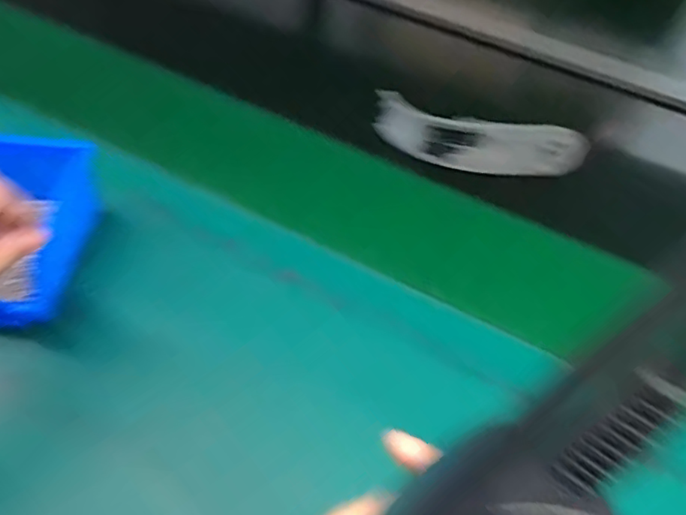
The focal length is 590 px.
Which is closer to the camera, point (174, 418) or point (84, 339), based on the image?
point (84, 339)

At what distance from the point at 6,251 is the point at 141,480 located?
0.242m

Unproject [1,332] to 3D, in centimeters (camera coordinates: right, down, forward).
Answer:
(-24.7, 5.4, 42.6)

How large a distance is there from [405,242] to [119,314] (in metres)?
0.358

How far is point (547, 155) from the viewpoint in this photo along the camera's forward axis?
1.883 feet

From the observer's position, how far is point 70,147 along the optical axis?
1.540 feet

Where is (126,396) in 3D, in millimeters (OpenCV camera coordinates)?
(-175, 113, 478)

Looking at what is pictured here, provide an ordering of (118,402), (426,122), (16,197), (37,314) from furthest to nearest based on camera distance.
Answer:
(426,122) → (118,402) → (37,314) → (16,197)

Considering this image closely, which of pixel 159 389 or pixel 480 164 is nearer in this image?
pixel 159 389

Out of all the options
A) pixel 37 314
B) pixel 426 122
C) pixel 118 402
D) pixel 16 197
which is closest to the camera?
pixel 16 197

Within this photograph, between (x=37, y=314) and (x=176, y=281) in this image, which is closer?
(x=37, y=314)

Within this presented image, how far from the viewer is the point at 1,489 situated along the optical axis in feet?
1.483

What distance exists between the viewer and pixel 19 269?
457 mm

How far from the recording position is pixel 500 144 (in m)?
0.575

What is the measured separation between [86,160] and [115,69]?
2.144 feet

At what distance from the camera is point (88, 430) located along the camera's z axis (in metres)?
0.473

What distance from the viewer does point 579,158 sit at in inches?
22.59

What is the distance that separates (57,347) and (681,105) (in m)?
0.704

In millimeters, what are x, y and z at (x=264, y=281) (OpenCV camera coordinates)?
(-67, 21, 504)

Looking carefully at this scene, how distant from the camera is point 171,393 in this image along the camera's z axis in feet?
1.624

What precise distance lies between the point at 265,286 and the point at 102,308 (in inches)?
5.13

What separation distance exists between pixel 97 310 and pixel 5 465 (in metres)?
0.134

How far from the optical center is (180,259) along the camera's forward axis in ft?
1.626
